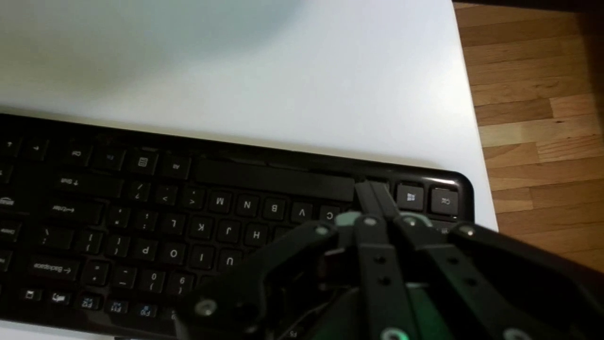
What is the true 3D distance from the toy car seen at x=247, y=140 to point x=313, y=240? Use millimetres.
Not in frame

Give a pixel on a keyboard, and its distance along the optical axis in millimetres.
x=278, y=181, 240 millimeters

